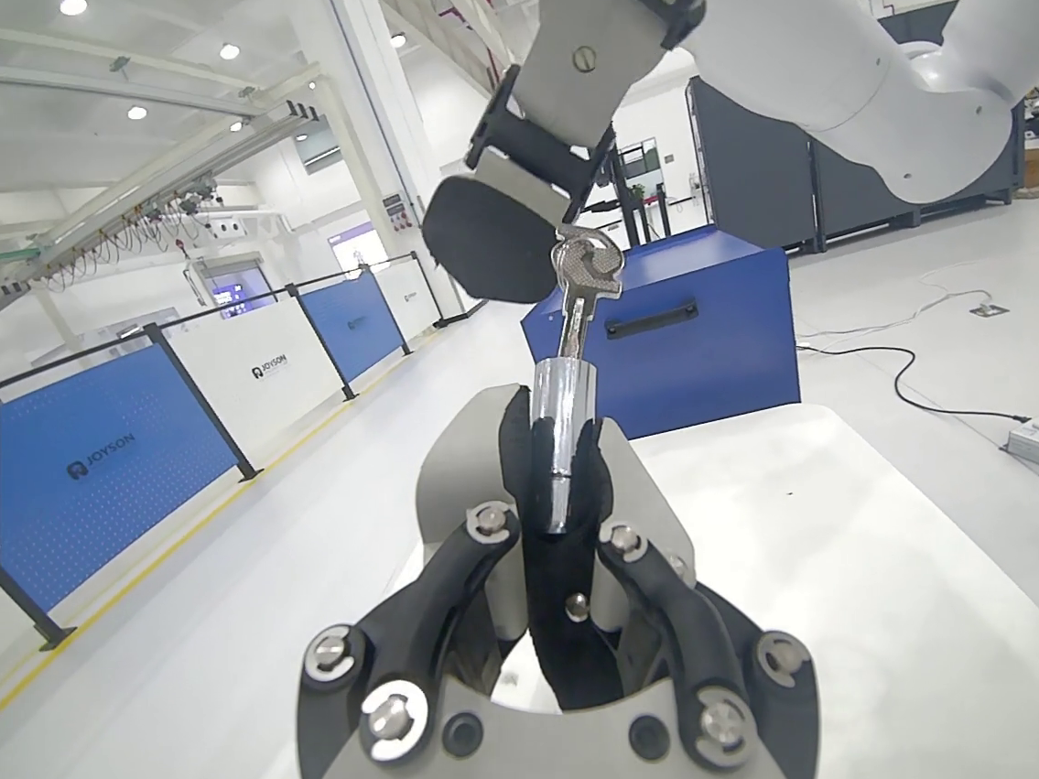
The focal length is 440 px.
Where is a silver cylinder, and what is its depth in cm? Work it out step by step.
Location: (566, 381)
Endpoints: (560, 533), (564, 357)
Size in the image = sqrt((564 - 560)^2 + (533 - 357)^2) = 176 px
Actual size ≈ 5.0 cm
Distance from the camera = focal length * actual size / size in the image = 440 * 5.0 / 176 = 12.5 cm
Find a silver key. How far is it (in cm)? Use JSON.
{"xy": [589, 264], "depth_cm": 14.2}
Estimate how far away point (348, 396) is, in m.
4.420
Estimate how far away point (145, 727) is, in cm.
125.4
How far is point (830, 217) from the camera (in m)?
3.712
